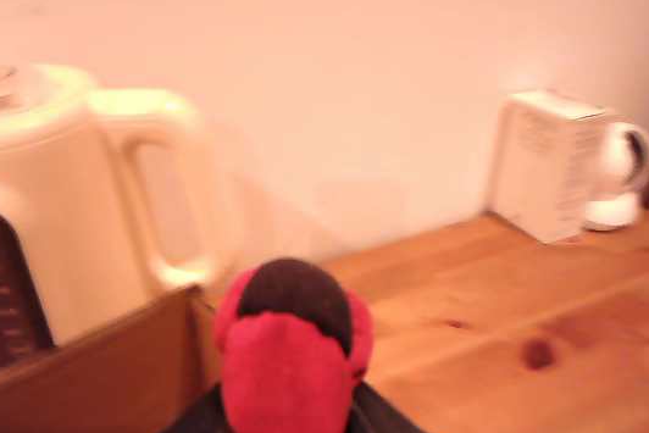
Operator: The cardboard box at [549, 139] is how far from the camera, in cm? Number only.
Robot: 57.5
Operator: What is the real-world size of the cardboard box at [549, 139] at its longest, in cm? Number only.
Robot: 15.0
